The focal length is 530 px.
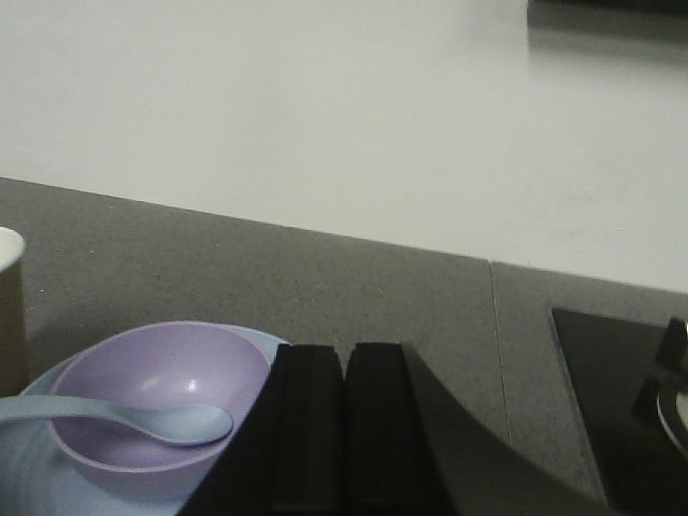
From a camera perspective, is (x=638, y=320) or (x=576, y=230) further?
(x=576, y=230)

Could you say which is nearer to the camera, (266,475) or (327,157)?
(266,475)

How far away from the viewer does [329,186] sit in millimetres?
687

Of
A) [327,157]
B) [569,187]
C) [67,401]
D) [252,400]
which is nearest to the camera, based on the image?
[67,401]

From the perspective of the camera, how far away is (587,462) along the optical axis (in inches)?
15.44

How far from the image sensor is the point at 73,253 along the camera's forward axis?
607 mm

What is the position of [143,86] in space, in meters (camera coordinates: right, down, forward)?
(-0.257, -0.196, 0.687)

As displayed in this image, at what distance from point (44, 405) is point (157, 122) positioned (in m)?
0.476

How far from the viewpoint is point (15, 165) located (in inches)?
30.47

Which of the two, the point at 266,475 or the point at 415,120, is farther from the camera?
the point at 415,120

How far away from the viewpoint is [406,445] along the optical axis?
8.3 centimetres

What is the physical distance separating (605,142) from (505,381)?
0.303 m

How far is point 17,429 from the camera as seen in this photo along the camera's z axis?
0.350m

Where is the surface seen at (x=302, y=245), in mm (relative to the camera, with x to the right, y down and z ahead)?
(-53, 7, 671)

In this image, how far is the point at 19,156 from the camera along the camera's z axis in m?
0.767

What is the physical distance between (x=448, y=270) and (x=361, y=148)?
0.599 feet

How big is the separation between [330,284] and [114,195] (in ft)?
1.218

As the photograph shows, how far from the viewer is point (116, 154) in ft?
2.406

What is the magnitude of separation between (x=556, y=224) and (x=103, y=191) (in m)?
0.608

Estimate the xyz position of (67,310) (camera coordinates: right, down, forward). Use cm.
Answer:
(-26.2, 6.6, 50.8)

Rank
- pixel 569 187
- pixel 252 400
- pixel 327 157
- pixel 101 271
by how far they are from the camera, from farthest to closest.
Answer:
pixel 327 157, pixel 569 187, pixel 101 271, pixel 252 400

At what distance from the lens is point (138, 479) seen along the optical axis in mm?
281

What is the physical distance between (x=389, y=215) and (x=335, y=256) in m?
0.092
